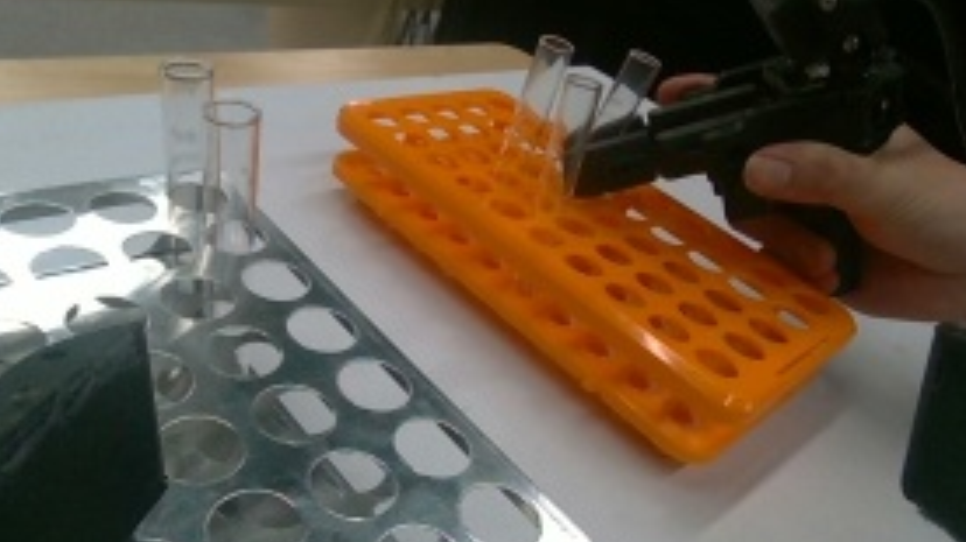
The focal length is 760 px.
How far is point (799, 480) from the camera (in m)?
0.320
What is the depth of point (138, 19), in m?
2.081
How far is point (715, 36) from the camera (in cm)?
125.0
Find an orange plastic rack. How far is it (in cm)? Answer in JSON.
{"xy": [670, 316], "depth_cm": 30.3}
